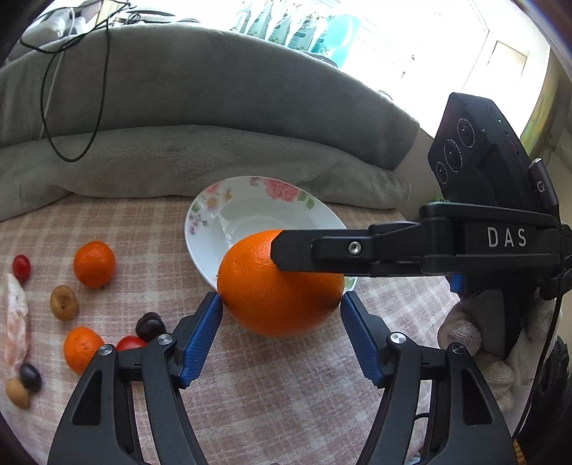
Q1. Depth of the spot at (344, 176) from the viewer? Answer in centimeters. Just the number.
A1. 33

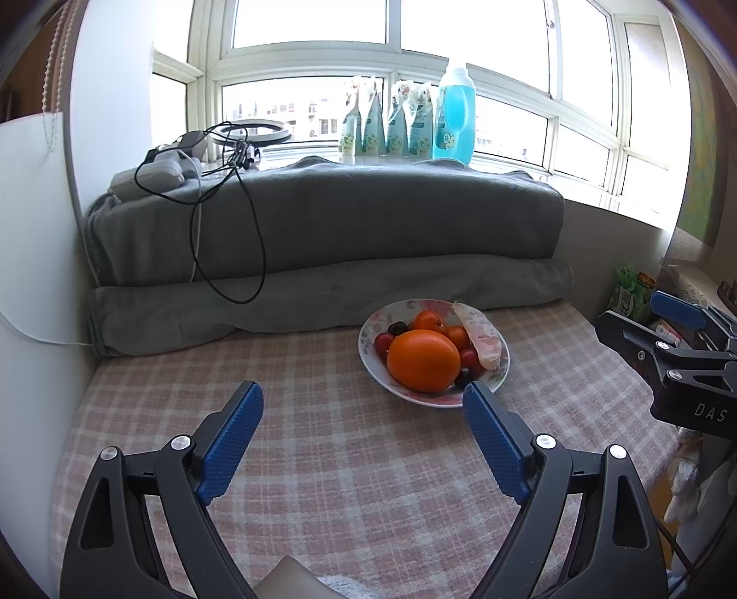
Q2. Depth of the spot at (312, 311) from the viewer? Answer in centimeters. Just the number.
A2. 37

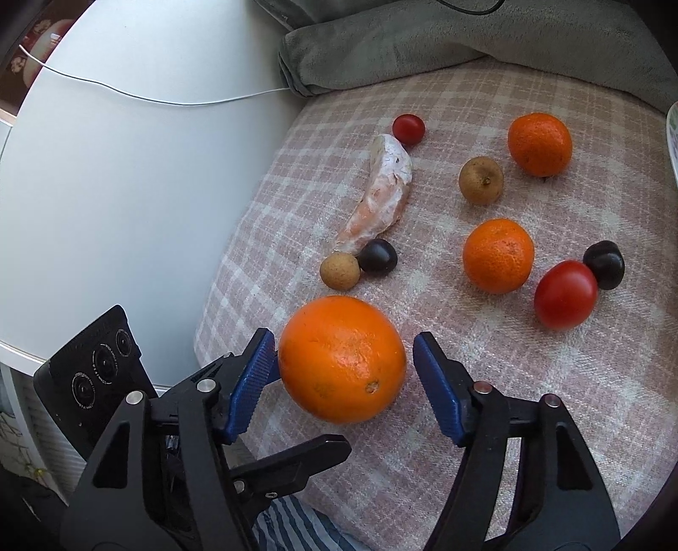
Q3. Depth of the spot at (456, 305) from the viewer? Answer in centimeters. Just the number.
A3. 13

